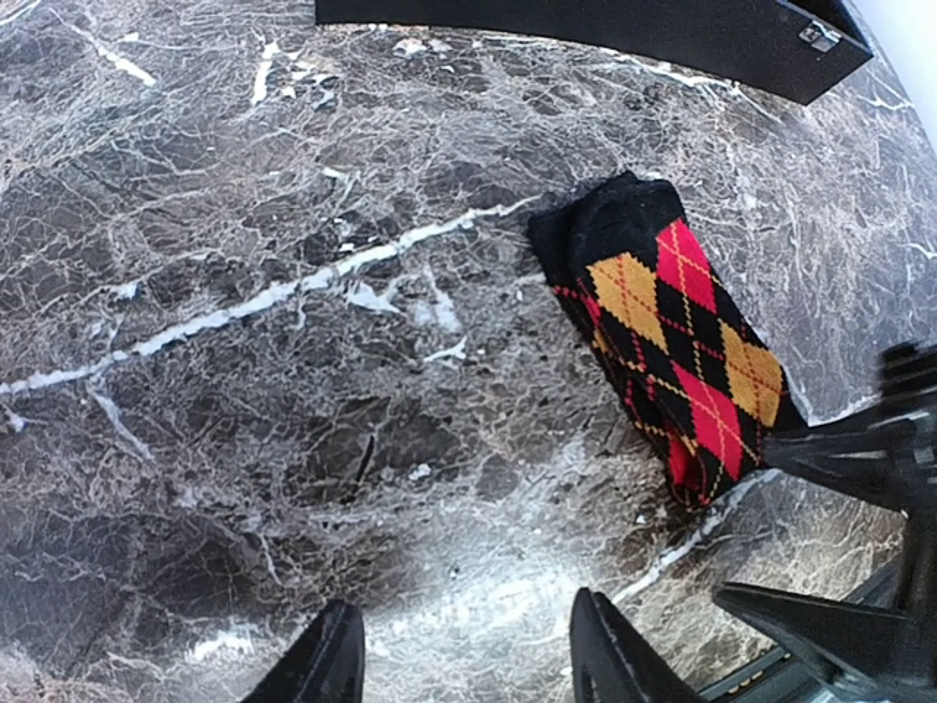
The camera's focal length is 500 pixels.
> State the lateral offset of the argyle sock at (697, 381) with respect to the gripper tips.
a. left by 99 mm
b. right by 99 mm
b.
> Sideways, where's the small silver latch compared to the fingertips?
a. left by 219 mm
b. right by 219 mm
b.
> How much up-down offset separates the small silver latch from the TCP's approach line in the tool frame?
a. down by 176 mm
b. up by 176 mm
b.
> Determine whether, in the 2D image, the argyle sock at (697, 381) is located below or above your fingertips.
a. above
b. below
a.
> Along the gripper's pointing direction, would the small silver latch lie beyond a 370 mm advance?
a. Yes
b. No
b.
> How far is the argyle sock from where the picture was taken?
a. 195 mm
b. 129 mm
a.
